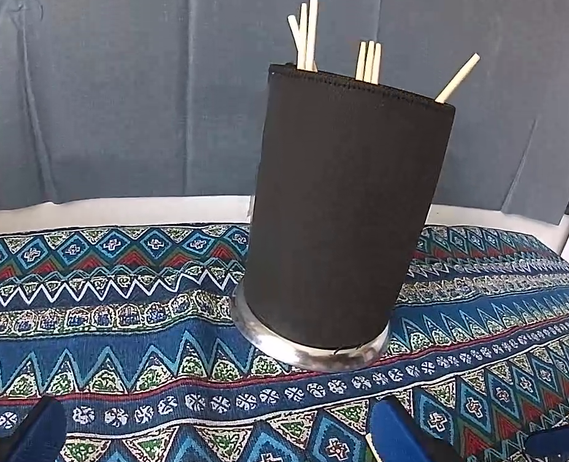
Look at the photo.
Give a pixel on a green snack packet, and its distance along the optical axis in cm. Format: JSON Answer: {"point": null, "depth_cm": null}
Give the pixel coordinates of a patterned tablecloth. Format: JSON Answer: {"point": [157, 324]}
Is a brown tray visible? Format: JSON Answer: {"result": false}
